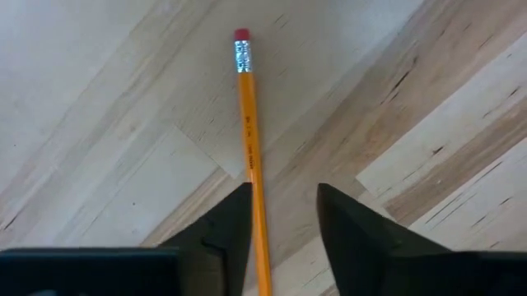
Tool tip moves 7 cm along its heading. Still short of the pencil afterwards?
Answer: No
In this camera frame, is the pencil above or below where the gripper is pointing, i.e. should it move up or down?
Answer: Up
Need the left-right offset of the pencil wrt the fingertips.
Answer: Left by 2.1 cm
